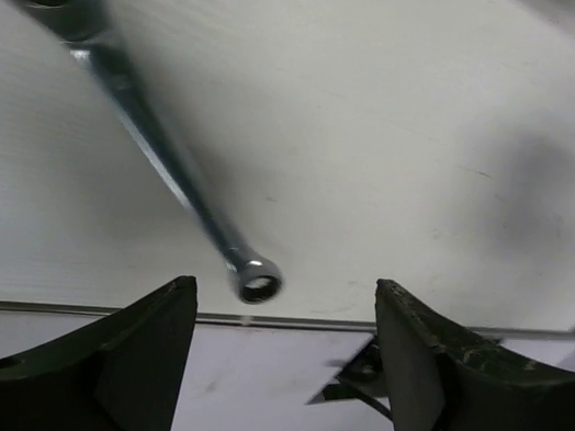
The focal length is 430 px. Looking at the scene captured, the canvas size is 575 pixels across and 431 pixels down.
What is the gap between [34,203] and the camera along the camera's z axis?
0.679 feet

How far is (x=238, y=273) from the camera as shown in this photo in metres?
0.270

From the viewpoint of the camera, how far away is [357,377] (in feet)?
1.346

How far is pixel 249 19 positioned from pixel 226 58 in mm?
19

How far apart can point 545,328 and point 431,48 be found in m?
0.434

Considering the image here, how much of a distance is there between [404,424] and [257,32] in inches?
6.33

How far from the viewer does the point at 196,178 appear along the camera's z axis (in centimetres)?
22.2

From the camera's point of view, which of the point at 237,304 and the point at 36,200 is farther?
the point at 237,304

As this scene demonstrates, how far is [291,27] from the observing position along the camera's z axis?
191 millimetres

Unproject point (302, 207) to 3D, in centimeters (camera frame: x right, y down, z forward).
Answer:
(0.9, -0.4, 26.0)

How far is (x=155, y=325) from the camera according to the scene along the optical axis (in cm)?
10.8

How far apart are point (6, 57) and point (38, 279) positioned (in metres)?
0.120

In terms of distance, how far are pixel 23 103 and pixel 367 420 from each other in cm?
50.0

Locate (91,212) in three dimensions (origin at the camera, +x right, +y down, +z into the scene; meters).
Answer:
(-0.099, -0.002, 0.219)

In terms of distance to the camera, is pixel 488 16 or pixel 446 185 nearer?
pixel 488 16

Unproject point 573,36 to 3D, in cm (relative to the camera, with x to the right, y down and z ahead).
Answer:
(16.0, -10.0, 23.9)

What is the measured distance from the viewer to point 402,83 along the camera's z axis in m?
0.225

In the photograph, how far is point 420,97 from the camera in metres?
0.235

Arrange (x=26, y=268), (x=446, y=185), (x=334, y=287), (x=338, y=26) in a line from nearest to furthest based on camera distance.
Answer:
(x=338, y=26)
(x=26, y=268)
(x=446, y=185)
(x=334, y=287)

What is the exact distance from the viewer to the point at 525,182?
1.014 feet

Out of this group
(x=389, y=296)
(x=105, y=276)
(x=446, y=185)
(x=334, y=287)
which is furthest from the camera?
(x=334, y=287)

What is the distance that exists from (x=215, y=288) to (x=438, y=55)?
190mm

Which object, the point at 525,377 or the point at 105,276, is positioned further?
the point at 105,276
